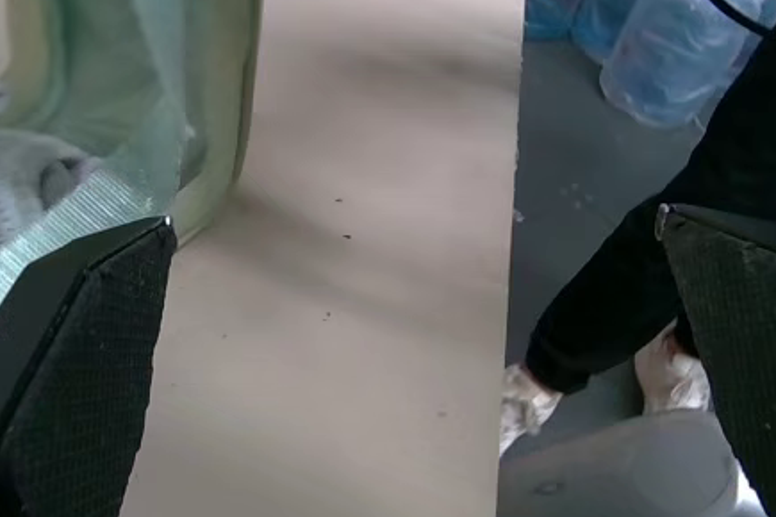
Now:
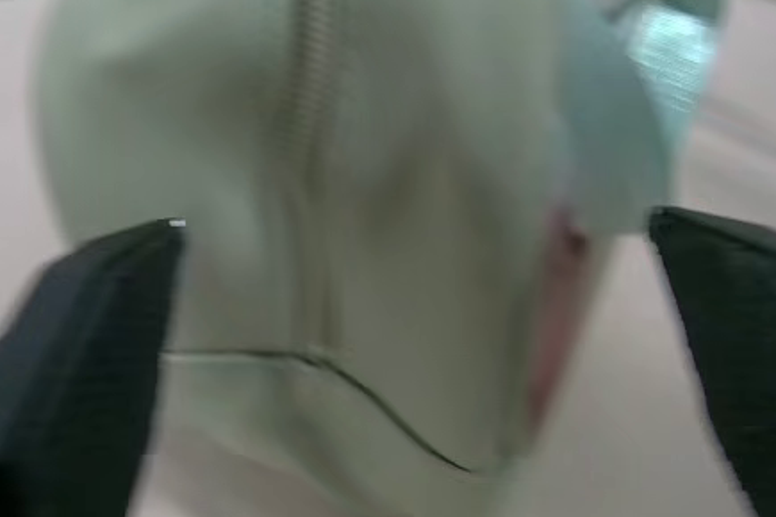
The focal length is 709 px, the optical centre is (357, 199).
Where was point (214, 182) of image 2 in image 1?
out of view
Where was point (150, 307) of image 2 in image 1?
on the gripper
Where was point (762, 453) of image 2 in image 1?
on the gripper
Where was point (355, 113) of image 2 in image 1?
out of view
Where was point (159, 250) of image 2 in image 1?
on the gripper
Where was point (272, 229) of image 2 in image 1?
out of view
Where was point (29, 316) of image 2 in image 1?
on the gripper
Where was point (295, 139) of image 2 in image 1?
out of view
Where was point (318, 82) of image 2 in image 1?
out of view
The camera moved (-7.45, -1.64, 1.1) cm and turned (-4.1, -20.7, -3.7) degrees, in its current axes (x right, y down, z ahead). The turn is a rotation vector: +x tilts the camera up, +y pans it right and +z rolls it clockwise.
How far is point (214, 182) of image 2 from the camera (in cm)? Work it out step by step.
Match in image 1: out of view, so can't triangulate
Depth ~ 11.2 cm
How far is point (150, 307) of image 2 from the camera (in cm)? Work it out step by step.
Match in image 1: it moves with the camera, so can't triangulate
Depth ~ 8.7 cm
